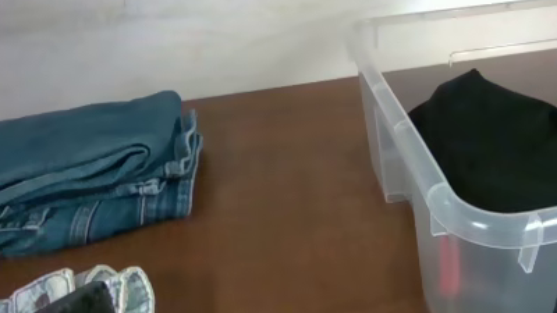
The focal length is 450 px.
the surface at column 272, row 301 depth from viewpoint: 31.5cm.
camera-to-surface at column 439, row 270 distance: 21.5cm.
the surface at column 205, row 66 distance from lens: 61.2cm.
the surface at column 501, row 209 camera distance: 26.6cm.
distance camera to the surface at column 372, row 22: 36.2cm.
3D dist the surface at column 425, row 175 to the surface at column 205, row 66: 47.0cm.
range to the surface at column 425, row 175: 18.8cm.
